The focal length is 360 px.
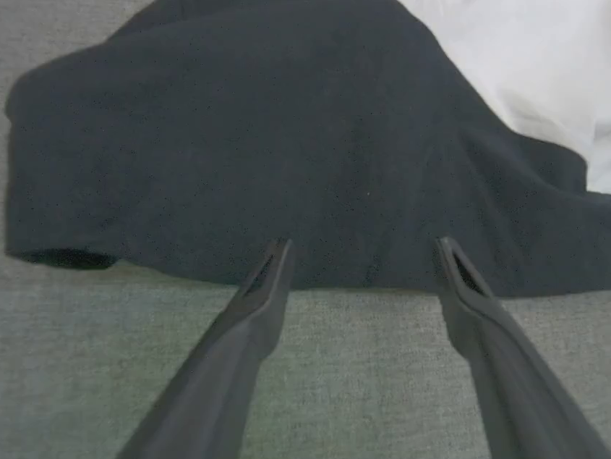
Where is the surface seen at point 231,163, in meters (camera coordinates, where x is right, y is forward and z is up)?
(-0.029, 0.141, 0.026)

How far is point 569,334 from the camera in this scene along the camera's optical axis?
0.140m

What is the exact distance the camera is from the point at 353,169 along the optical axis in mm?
144

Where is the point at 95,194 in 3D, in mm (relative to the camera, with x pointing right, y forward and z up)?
(-70, 126, 12)

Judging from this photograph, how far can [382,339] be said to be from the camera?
130mm

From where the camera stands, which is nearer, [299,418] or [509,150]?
[299,418]

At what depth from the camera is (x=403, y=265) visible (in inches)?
5.31

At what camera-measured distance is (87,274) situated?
0.124 m

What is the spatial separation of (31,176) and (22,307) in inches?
1.67

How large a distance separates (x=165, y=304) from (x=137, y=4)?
0.141 meters

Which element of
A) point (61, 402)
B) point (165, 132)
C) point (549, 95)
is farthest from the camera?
point (549, 95)

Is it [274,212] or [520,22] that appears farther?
[520,22]

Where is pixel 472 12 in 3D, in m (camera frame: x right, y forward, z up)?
(0.087, 0.172, 0.114)

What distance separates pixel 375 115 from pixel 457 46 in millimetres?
67

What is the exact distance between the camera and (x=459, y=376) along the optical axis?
0.424 ft

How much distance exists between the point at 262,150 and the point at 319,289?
5.9cm

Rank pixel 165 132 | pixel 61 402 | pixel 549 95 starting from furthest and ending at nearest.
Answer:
1. pixel 549 95
2. pixel 165 132
3. pixel 61 402

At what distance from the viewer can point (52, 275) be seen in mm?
122

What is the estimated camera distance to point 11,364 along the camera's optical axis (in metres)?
0.113

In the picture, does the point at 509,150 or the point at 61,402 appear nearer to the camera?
the point at 61,402

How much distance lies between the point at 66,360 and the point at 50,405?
1.3 cm

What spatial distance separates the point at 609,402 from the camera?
0.135 m

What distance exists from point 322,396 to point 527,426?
78 millimetres
